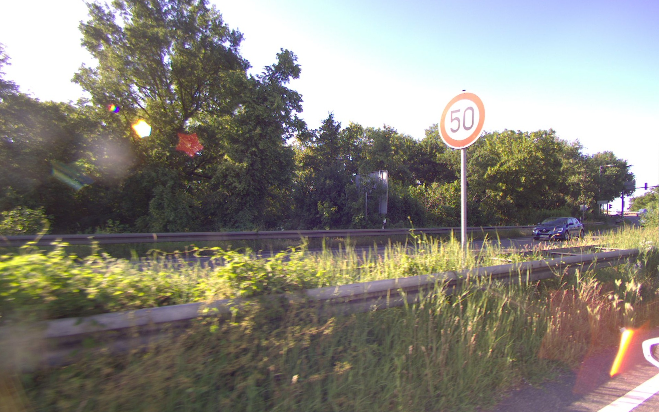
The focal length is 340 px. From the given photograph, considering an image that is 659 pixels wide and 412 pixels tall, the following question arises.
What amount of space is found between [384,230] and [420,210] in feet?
23.3

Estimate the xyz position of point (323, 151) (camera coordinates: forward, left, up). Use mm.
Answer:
(44294, 1149, 7228)

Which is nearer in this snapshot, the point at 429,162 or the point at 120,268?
the point at 120,268

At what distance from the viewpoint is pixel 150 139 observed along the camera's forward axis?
22.8 metres

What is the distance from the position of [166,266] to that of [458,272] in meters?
7.90

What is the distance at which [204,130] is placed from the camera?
892 inches

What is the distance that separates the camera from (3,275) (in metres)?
5.58

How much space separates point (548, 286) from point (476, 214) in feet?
82.0

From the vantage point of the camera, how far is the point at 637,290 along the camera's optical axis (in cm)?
594

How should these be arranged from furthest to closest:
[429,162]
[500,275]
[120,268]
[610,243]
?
[429,162] → [120,268] → [610,243] → [500,275]

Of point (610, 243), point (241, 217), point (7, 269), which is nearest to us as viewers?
point (7, 269)

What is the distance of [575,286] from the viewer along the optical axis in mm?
4721

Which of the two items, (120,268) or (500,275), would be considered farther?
(120,268)

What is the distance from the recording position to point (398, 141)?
43363 millimetres

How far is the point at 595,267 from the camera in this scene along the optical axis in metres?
6.06

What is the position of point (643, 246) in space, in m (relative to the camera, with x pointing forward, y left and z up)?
(7.37, -6.79, -0.80)

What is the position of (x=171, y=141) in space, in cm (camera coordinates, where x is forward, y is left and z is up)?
(2344, 1110, 445)

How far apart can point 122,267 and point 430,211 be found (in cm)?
2285

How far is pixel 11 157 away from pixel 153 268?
19.7 m

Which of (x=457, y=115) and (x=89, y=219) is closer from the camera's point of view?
(x=457, y=115)

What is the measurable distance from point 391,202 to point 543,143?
16.5 m

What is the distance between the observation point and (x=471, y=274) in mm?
3939

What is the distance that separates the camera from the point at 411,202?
23352mm
